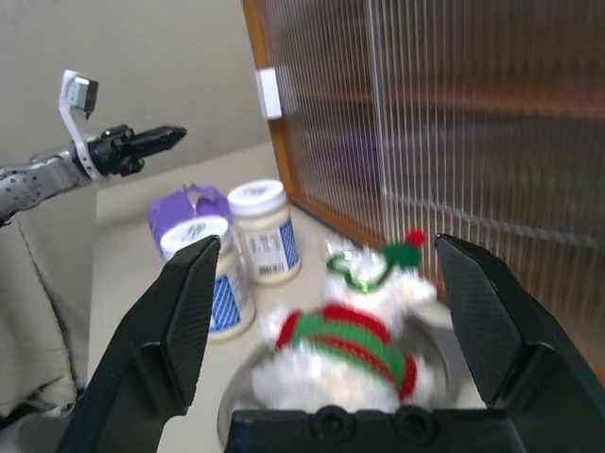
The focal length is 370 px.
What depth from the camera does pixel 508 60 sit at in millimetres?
196

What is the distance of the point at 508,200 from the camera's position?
224mm

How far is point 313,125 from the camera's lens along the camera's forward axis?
0.403 meters

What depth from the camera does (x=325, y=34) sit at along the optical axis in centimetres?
32.0

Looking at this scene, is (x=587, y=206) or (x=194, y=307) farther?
(x=587, y=206)

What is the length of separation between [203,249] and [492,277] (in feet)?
0.229

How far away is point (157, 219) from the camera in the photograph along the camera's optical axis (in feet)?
1.570

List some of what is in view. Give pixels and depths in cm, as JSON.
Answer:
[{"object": "toy", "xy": [364, 321], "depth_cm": 21.0}]

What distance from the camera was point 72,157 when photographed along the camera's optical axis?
46.7cm

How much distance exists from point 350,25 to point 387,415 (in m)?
0.291

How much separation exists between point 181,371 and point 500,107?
0.216 meters

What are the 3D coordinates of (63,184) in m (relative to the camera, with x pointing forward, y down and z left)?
(0.477, -0.054, 0.302)

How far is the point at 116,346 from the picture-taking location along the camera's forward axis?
6.7 cm

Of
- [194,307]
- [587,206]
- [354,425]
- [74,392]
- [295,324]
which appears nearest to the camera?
[354,425]

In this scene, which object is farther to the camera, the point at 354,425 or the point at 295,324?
the point at 295,324

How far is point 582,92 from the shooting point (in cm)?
17.2

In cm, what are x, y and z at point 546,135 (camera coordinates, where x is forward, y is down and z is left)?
(19.3, -4.8, -13.0)
